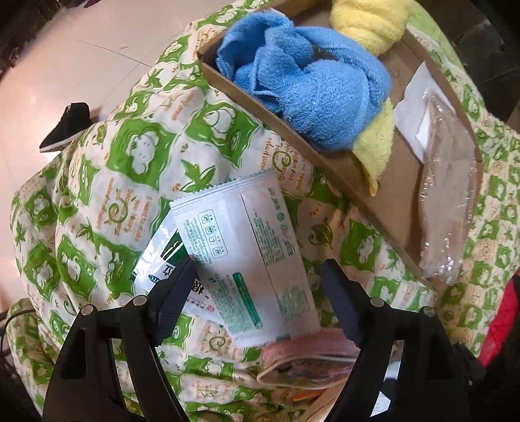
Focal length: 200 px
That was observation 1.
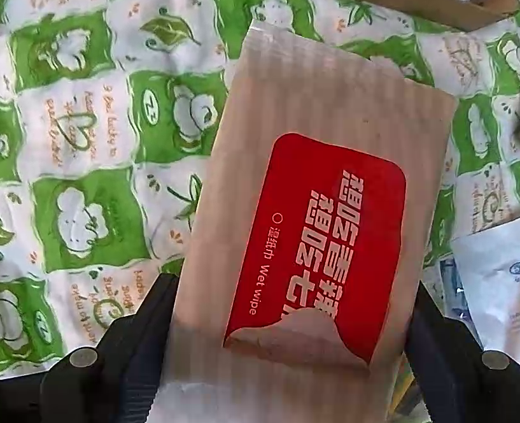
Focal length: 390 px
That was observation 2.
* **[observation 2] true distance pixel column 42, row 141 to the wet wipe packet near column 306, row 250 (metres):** 0.112
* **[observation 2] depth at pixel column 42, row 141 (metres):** 0.136
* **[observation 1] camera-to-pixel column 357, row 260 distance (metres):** 0.152
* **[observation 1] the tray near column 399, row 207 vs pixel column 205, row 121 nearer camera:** pixel column 205, row 121
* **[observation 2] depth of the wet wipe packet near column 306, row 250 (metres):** 0.094
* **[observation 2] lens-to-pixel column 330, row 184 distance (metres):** 0.097
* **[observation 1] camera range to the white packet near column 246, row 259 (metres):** 0.108
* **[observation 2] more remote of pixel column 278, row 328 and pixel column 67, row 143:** pixel column 67, row 143
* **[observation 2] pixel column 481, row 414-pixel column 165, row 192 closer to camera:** pixel column 481, row 414
